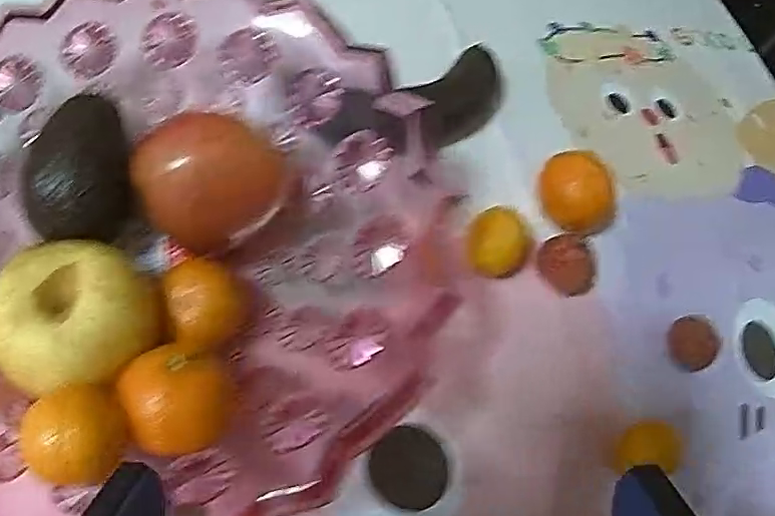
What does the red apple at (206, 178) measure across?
The red apple at (206, 178) is approximately 61 mm in width.

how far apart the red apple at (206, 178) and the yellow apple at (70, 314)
The red apple at (206, 178) and the yellow apple at (70, 314) are 78 mm apart.

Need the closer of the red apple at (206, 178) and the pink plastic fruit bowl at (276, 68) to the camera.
Between the red apple at (206, 178) and the pink plastic fruit bowl at (276, 68), the one closer to the camera is the red apple.

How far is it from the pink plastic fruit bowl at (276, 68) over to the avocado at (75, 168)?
The real-world distance between the pink plastic fruit bowl at (276, 68) and the avocado at (75, 168) is approximately 112 mm.

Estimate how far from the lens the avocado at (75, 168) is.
Looking through the camera, the avocado at (75, 168) is about 239 mm away.

